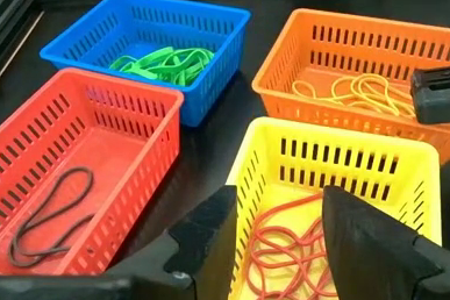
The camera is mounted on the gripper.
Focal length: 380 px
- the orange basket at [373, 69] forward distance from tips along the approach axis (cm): 23
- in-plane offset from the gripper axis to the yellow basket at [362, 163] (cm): right by 6; down by 4
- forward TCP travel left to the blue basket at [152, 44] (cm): 31
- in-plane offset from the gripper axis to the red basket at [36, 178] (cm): left by 17; down by 7
